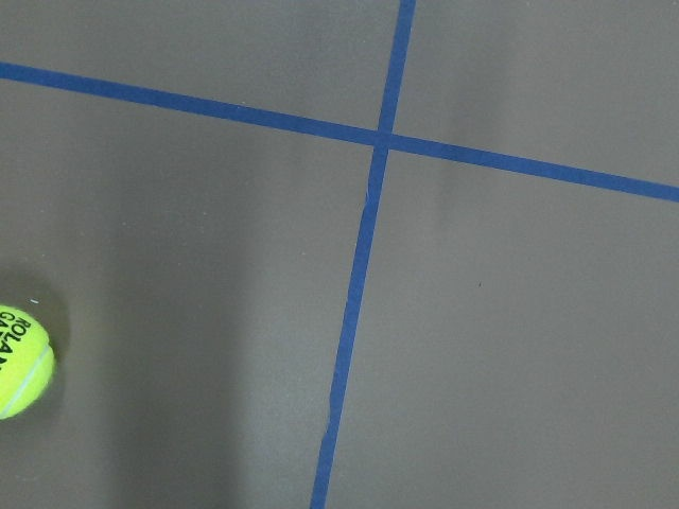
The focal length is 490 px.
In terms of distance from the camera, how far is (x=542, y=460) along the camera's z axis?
352 mm

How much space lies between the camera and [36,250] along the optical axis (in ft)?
1.05

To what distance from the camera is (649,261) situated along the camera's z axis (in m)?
0.34

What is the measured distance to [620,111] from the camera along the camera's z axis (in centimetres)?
33.3

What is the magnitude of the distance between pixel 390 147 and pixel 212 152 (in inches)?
4.64

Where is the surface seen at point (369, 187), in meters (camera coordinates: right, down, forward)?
(0.020, -0.044, 0.329)

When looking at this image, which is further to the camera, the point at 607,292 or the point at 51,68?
the point at 607,292

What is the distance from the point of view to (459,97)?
1.072 feet

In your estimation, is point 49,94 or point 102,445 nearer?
point 49,94

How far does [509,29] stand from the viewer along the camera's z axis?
32.5 cm

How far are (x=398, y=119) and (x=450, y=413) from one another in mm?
207

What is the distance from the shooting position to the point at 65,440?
332 mm

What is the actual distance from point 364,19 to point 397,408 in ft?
0.87

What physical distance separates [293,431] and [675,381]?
27.7 cm

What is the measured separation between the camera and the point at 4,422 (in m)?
0.33

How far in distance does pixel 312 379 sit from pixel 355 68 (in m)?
0.21

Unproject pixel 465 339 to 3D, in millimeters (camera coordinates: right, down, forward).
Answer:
(87, 61, 341)

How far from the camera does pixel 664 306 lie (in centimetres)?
34.7

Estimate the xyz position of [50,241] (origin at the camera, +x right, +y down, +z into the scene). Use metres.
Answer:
(-0.190, -0.008, 0.320)

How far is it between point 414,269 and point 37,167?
0.26 metres

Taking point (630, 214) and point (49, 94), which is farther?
point (630, 214)
